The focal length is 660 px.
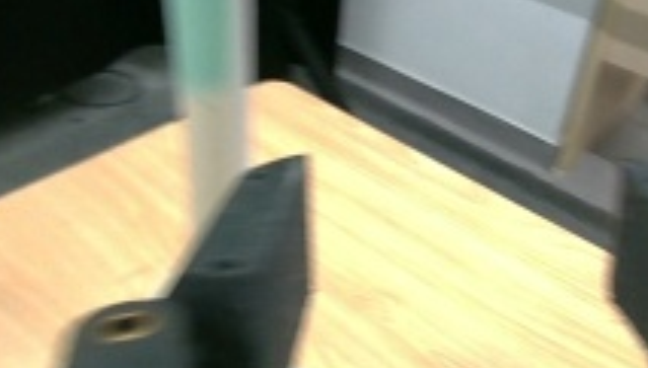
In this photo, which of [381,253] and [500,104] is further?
[500,104]

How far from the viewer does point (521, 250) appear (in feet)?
1.786

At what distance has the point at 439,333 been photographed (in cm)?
47.4

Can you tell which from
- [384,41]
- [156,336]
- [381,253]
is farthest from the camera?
[384,41]

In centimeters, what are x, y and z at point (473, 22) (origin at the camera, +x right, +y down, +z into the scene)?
(37.7, -40.6, 161.8)

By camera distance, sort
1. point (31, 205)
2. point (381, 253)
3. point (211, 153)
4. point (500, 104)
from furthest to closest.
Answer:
point (500, 104), point (31, 205), point (381, 253), point (211, 153)

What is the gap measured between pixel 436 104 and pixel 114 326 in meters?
1.806

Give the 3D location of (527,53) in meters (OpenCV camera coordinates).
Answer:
(0.497, -0.319, 1.552)

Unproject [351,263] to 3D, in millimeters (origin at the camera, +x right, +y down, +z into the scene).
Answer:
(24, 62, 528)

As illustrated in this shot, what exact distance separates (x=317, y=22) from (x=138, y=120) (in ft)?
1.724

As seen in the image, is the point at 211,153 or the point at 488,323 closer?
the point at 211,153

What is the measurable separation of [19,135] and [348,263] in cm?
140.6

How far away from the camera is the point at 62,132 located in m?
1.716

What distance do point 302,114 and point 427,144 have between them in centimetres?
110.4

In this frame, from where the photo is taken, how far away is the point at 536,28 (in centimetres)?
150.4

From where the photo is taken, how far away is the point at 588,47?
144.0 centimetres

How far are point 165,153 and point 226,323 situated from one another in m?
0.578

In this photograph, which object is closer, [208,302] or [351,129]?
[208,302]

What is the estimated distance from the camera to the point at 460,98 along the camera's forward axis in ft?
5.789

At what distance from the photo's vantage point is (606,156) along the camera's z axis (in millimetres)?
1741

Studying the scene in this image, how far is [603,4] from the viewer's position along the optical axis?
4.550ft

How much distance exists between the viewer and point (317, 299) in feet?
1.636

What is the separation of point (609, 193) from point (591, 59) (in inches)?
14.66
